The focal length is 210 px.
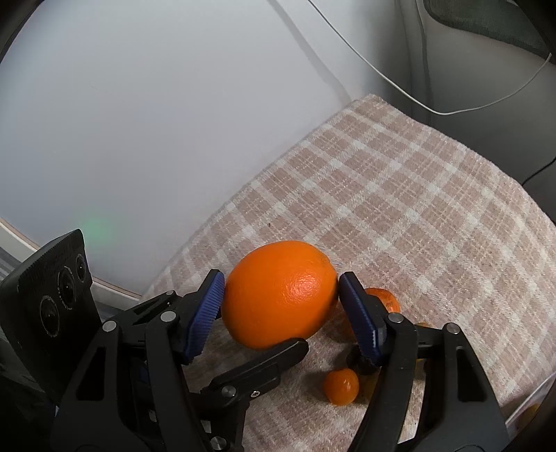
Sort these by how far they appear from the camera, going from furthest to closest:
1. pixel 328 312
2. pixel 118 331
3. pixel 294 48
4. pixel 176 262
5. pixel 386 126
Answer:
1. pixel 176 262
2. pixel 386 126
3. pixel 294 48
4. pixel 328 312
5. pixel 118 331

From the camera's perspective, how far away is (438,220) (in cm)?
14.5

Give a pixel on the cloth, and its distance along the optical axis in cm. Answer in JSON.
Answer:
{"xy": [399, 194], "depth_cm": 17.2}

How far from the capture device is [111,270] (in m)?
0.22

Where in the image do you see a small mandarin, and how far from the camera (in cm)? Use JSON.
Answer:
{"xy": [342, 386], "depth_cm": 10.1}

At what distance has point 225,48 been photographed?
144 mm

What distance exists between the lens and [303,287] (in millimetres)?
103

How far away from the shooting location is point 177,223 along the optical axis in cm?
23.6

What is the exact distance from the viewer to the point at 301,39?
169mm

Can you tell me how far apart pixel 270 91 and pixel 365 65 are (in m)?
0.16

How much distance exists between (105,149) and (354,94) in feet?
1.02

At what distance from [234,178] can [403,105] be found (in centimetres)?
34.4

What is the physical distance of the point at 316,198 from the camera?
20.5 cm

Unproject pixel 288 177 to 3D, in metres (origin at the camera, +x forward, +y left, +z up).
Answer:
(0.232, -0.010, 0.047)

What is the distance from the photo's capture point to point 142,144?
0.16m

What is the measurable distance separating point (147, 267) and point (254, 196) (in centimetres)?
18.0

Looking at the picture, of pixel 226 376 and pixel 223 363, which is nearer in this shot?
pixel 226 376

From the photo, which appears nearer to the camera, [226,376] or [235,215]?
[226,376]

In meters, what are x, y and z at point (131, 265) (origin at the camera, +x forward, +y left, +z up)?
(0.233, 0.199, -0.062)
